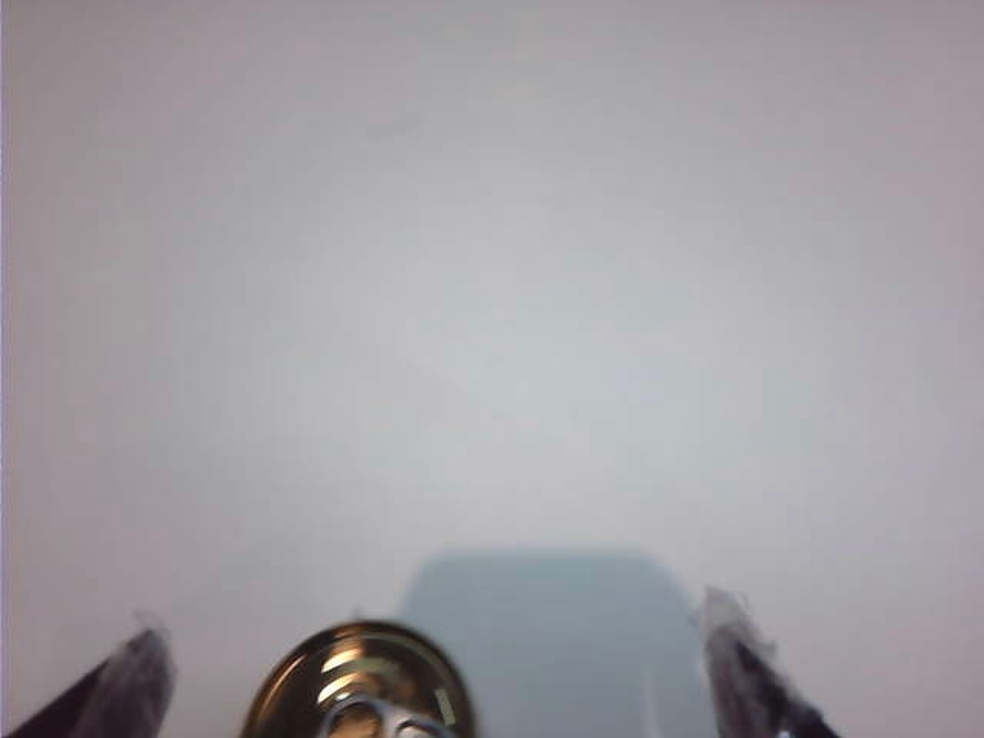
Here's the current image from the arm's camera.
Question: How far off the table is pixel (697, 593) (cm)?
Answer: It's 0.0 cm up.

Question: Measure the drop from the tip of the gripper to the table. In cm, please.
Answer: The tips are 11.5 cm up.

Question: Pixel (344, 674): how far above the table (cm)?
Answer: Its height is 3.7 cm.

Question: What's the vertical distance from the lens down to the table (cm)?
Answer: It's 21.7 cm up.

